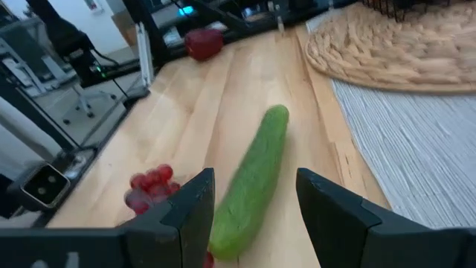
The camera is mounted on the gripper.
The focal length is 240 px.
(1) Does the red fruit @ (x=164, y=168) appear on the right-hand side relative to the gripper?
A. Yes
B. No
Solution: B
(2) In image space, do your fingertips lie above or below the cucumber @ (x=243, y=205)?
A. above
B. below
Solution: A
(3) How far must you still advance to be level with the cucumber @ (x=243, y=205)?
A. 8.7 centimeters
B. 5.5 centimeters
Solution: B
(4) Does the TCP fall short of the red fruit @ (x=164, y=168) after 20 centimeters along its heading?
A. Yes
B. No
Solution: B
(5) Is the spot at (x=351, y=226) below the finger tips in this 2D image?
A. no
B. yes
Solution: B
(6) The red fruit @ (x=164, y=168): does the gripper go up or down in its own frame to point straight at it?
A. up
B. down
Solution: B
